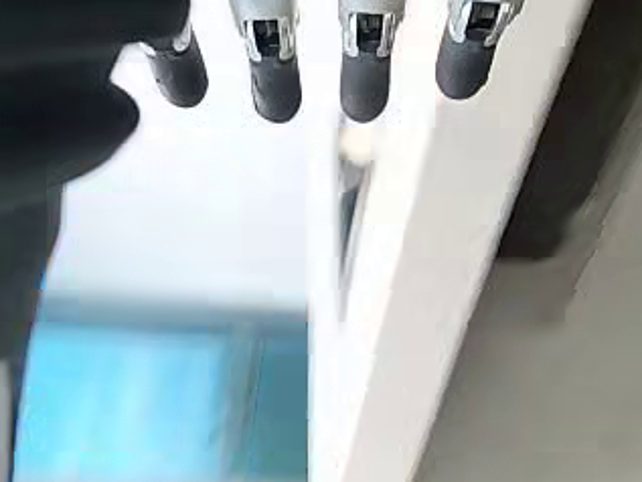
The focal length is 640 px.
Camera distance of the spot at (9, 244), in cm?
8.7 cm.
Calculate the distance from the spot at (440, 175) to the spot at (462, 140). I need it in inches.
0.8 in.
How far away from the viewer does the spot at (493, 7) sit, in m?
0.204 m.
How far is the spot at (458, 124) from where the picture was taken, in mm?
282 mm.
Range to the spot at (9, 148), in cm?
7.4 cm.
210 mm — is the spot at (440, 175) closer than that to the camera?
No.
